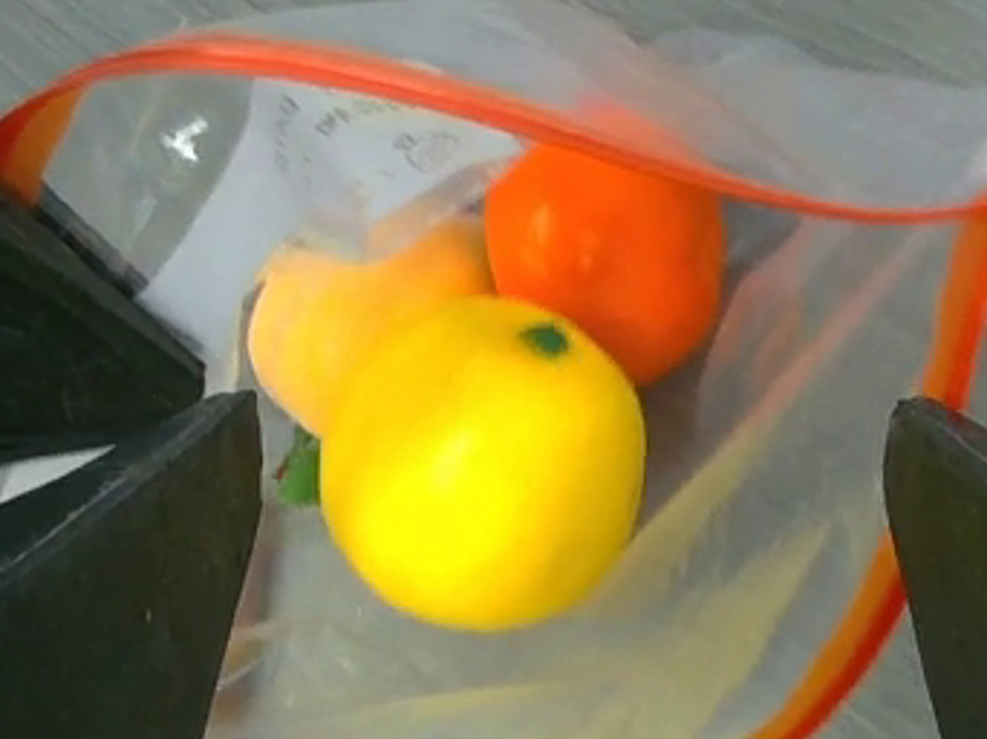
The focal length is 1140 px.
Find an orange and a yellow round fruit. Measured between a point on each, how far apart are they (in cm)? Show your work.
Orange: at (610, 243), depth ≈ 30.0 cm
Yellow round fruit: at (480, 466), depth ≈ 25.4 cm
Gap in the image plane ≈ 6.0 cm
Depth gap = 30.0 - 25.4 = 4.6 cm
Distance = sqrt(gap in the image plane^2 + depth gap^2) = sqrt(6.0^2 + 4.6^2) = 7.6 cm
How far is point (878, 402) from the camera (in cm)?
34.2
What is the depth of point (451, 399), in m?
0.261
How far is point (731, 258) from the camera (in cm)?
36.7
